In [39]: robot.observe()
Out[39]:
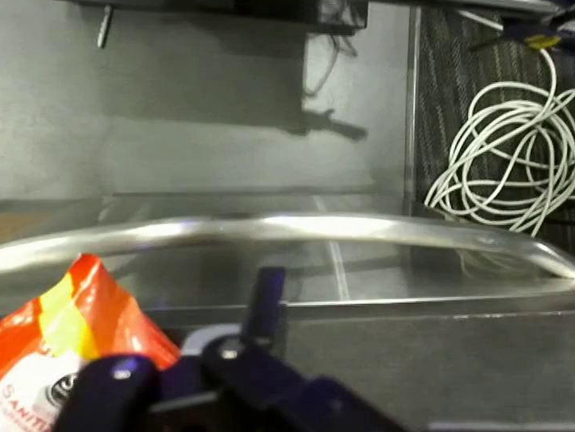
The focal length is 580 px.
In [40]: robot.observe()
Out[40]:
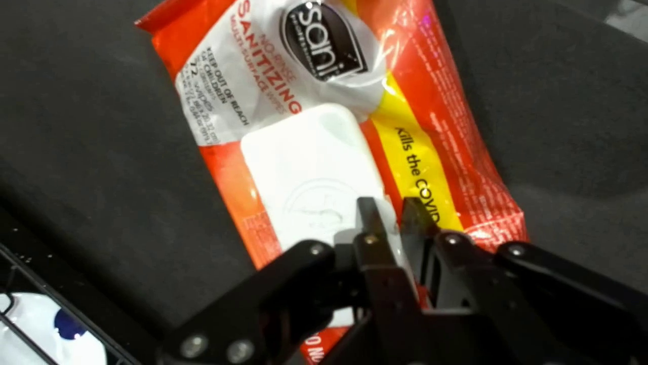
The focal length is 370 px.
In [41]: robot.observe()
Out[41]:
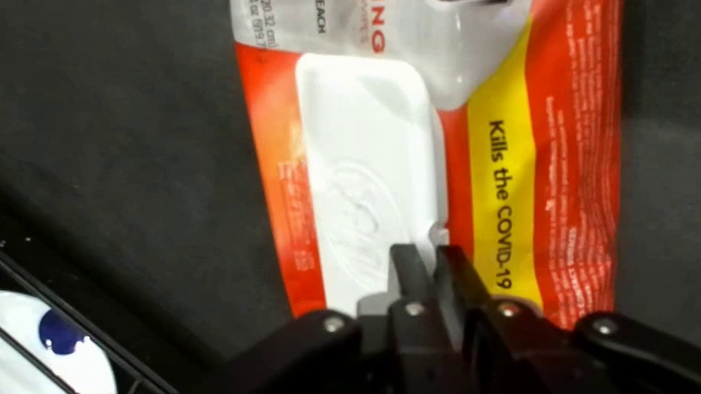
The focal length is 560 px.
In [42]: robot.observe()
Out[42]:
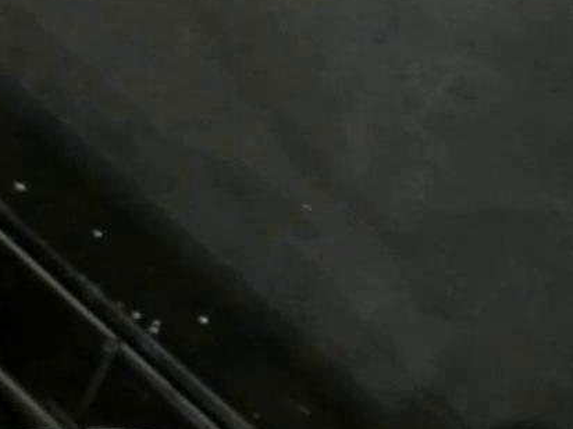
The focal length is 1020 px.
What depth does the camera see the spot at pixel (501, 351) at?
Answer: 25 cm
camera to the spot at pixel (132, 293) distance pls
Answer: 26 cm
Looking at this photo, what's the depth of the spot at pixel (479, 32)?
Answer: 23 cm
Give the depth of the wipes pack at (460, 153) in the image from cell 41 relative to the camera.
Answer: 17 cm
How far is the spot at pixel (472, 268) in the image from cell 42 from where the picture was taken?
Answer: 25 cm
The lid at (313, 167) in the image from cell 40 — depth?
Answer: 19 cm
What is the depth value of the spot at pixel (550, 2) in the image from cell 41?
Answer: 16 cm
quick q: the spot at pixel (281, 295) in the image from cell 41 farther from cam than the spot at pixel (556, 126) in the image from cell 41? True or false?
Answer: true
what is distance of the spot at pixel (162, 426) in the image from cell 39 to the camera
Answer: 11 cm
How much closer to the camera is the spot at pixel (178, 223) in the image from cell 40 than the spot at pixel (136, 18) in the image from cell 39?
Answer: 101 cm
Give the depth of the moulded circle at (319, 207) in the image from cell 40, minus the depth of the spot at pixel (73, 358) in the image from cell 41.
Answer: -11 cm
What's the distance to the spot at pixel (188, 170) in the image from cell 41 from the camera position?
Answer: 29 cm
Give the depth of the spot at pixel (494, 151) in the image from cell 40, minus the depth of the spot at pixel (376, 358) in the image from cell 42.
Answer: -8 cm
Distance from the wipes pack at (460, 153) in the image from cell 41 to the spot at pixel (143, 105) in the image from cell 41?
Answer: 18 cm
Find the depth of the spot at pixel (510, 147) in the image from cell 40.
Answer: 19 cm
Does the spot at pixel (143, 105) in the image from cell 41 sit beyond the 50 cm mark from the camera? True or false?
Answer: false
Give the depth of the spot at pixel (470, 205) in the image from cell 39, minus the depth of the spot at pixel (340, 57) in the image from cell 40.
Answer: 116 cm
